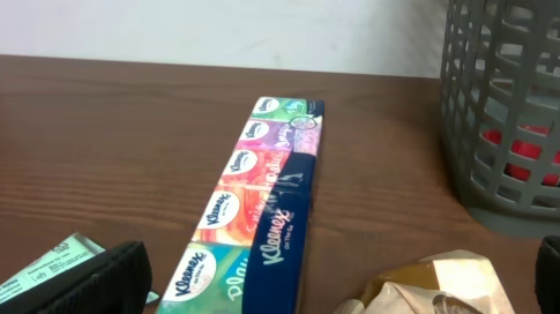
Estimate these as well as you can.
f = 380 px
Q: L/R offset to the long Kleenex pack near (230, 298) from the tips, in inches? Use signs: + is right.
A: -2.1
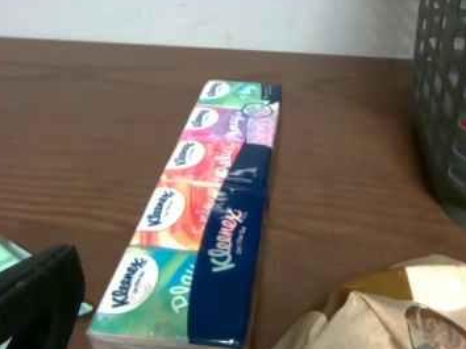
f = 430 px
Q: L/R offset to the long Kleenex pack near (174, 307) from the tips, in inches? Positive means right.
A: -2.1
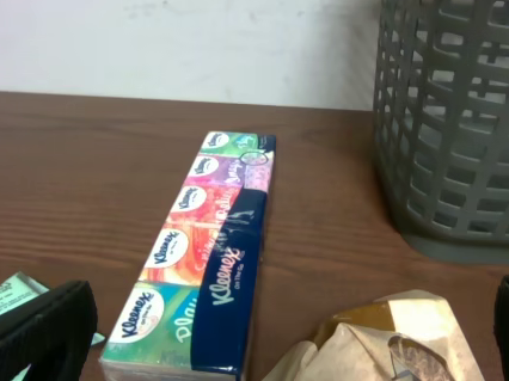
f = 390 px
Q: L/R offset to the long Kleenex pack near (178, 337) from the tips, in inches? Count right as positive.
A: -2.1
